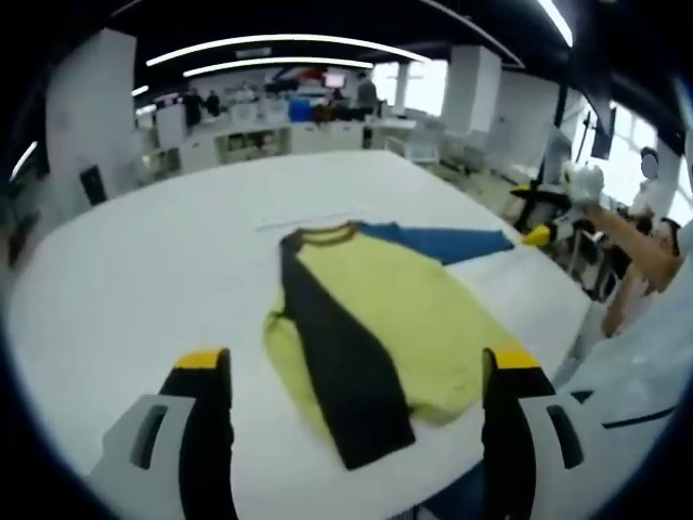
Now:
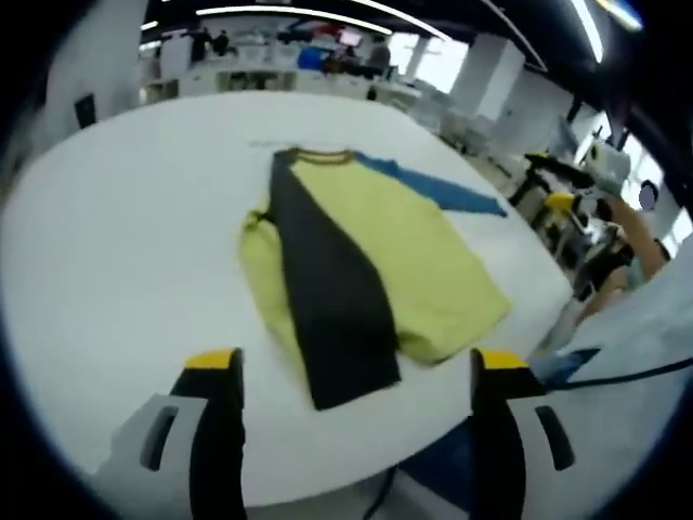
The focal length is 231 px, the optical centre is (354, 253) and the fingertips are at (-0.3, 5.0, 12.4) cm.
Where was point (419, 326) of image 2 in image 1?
[428, 394]
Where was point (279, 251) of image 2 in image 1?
[300, 345]
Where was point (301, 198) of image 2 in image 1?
[312, 289]
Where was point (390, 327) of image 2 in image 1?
[402, 401]
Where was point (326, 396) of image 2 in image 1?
[354, 459]
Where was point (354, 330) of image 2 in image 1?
[371, 408]
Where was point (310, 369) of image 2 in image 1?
[337, 440]
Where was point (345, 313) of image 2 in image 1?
[362, 395]
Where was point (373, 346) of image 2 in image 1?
[389, 415]
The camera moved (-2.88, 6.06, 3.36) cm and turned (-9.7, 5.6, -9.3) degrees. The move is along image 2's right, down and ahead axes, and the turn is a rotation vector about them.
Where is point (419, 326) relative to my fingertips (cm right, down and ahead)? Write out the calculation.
In image 1: (428, 394)
Lens distortion: too large to triangulate
Depth ≈ 23.1 cm
Right of the camera ≈ 6.9 cm
Down from the camera ≈ 7.8 cm
From the fingertips = (right, down, depth) - fingertips = (6.9, 7.8, 23.1) - (-0.3, 5.0, 12.4) = (7.2, 2.8, 10.7) cm
Is that point where the fingertips would close? no
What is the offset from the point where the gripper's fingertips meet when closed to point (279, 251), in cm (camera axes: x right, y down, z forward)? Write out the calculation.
In image 1: (300, 345)
Lens distortion: too large to triangulate
Depth ≈ 25.6 cm
Right of the camera ≈ -8.6 cm
Down from the camera ≈ -0.2 cm
From the fingertips = (right, down, depth) - fingertips = (-8.6, -0.2, 25.6) - (-0.3, 5.0, 12.4) = (-8.3, -5.2, 13.2) cm
Is that point where the fingertips would close? no
